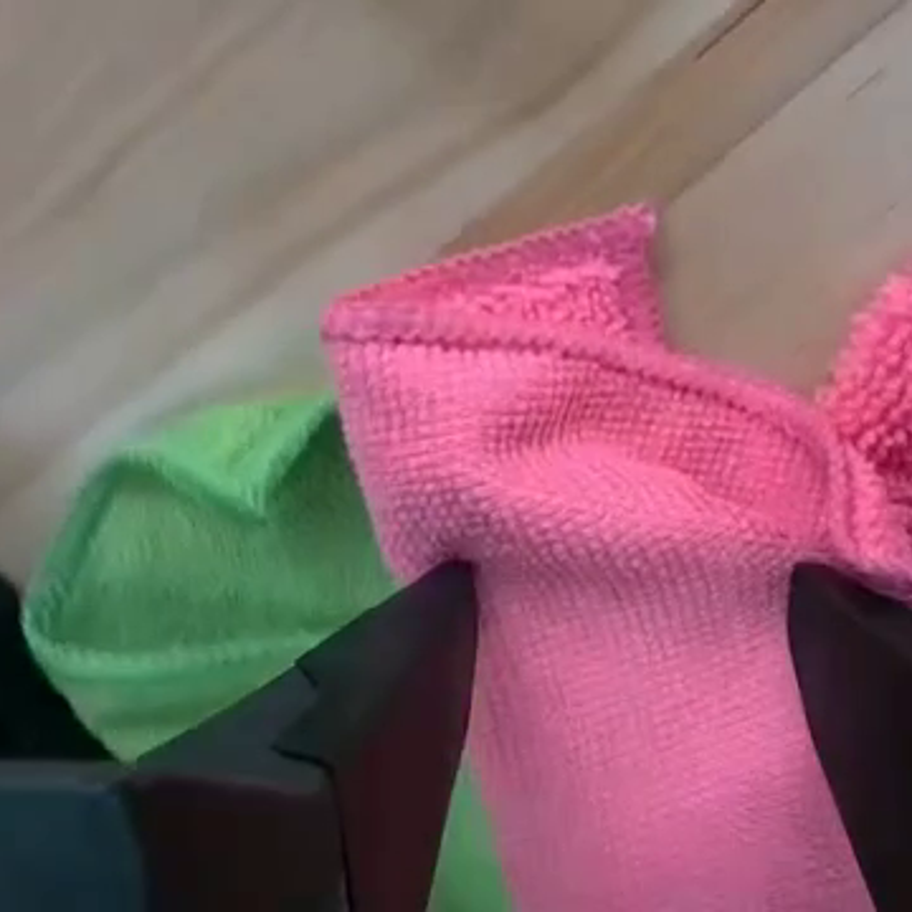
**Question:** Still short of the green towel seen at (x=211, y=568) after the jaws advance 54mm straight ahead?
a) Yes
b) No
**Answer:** b) No

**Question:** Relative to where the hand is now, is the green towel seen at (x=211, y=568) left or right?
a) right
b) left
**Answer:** b) left

